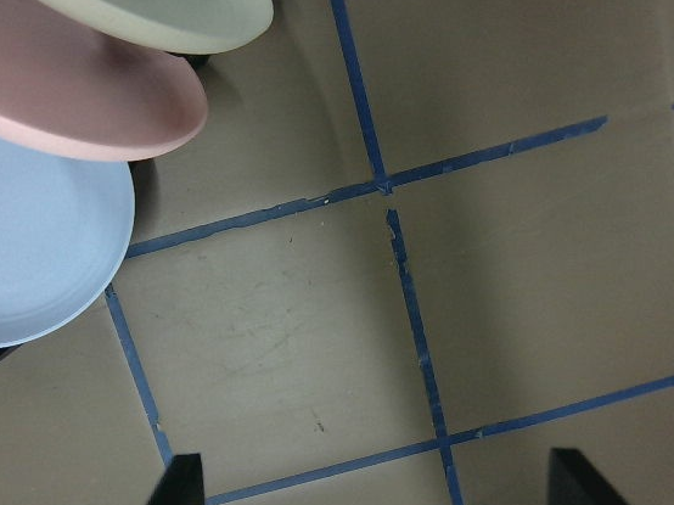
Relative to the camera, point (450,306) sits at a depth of 48.1 centimeters.
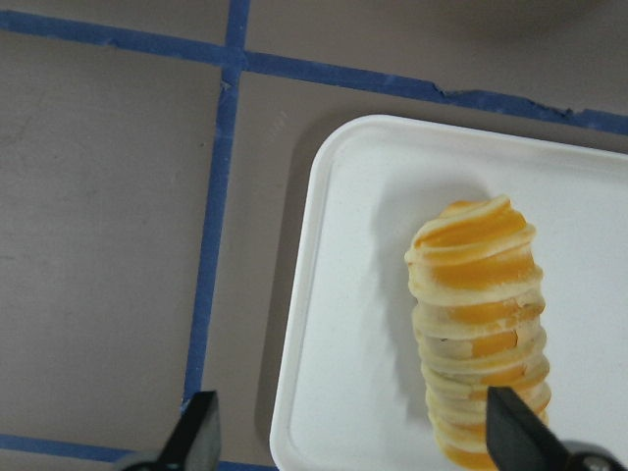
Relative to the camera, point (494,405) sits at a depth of 13.9 centimeters.
